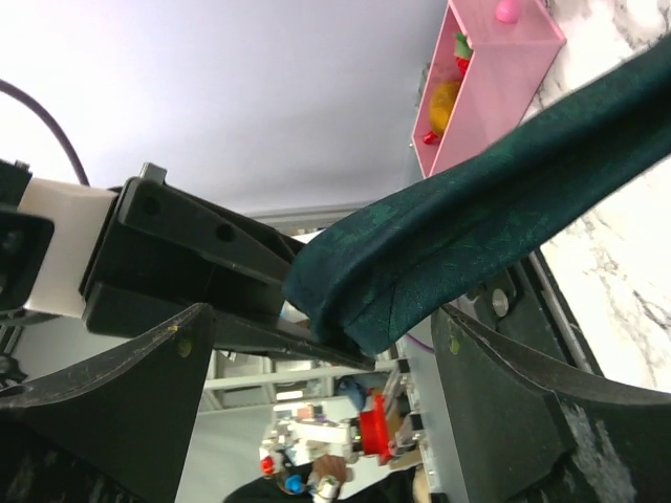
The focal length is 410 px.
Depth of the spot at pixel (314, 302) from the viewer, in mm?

156 mm

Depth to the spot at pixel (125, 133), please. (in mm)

634 mm

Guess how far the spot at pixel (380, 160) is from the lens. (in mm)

754 mm

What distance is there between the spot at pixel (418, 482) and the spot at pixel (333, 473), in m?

0.21 m

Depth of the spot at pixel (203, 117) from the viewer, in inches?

25 in

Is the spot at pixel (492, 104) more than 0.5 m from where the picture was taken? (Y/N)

N

